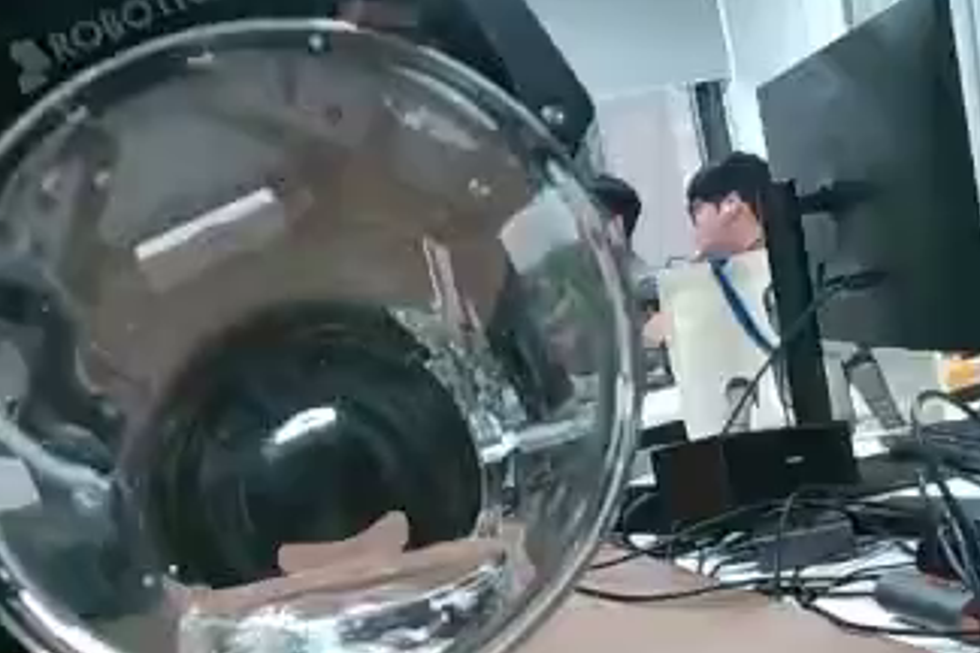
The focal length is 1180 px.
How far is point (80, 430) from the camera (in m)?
0.188
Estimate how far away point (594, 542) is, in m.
0.184
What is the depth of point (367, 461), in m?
0.193
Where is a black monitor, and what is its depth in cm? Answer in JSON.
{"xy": [887, 164], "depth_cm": 112.6}
